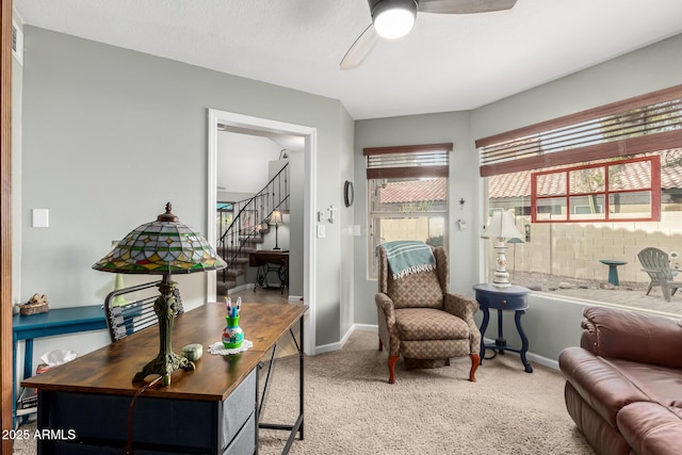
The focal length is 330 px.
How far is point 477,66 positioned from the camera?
2734 mm

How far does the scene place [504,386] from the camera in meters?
2.65

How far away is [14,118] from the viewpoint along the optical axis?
2.13 m

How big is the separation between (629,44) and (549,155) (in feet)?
3.18

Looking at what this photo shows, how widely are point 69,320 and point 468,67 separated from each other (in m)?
3.38

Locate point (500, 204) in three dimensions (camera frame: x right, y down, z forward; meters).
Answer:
(1.73, -0.25, 3.59)

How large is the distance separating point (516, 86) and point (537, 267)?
1.78 meters

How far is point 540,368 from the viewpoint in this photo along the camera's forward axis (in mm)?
3002

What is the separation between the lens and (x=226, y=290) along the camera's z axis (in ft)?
17.7

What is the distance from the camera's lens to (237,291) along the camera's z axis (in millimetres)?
6480

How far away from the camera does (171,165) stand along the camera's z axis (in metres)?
2.65

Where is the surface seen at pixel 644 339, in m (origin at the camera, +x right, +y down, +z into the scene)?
(1.78, 0.66, 1.94)

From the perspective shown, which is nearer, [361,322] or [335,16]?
[335,16]

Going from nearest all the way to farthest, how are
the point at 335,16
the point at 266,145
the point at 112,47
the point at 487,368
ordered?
the point at 335,16
the point at 112,47
the point at 487,368
the point at 266,145

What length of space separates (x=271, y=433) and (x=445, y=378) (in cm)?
150

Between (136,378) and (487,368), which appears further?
(487,368)

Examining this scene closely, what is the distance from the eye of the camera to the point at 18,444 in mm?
1875

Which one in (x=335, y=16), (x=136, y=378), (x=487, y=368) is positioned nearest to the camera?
(x=136, y=378)

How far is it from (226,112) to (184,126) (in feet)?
1.23

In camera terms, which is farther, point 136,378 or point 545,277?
point 545,277

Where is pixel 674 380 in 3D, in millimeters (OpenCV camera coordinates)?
(1714, 790, 1705)

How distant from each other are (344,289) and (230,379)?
279 centimetres

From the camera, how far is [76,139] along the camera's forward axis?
92.2 inches
